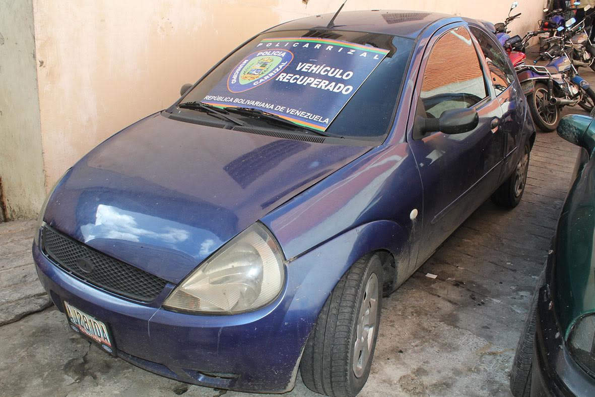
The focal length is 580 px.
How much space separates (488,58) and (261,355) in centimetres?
294

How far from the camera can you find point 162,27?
472 centimetres

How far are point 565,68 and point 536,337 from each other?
277 inches

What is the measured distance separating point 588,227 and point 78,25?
349cm

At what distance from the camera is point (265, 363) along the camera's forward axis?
7.07 feet

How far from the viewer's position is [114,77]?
174 inches

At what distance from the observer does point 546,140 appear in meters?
7.24

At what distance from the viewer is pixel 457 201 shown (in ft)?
11.1

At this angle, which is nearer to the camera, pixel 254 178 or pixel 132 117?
pixel 254 178

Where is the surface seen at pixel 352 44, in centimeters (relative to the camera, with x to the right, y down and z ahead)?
(31, -87, 329)

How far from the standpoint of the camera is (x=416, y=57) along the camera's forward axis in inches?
126

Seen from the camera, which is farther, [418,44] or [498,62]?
[498,62]

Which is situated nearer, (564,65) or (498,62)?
(498,62)

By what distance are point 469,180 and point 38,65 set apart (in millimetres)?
2913

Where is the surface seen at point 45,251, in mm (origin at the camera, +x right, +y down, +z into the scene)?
(-1107, 235, 2549)

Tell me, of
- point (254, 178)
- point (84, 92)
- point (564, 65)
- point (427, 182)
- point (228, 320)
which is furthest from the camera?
point (564, 65)

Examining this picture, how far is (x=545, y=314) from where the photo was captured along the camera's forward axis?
6.87 ft

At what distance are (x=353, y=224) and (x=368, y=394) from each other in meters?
0.82

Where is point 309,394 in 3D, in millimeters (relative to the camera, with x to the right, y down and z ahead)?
(53, 899, 2666)

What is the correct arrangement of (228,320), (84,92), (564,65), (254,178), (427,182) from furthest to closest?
(564,65)
(84,92)
(427,182)
(254,178)
(228,320)

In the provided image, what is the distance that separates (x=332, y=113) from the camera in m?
2.96

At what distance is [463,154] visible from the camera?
338 cm

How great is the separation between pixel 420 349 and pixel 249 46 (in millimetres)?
2112
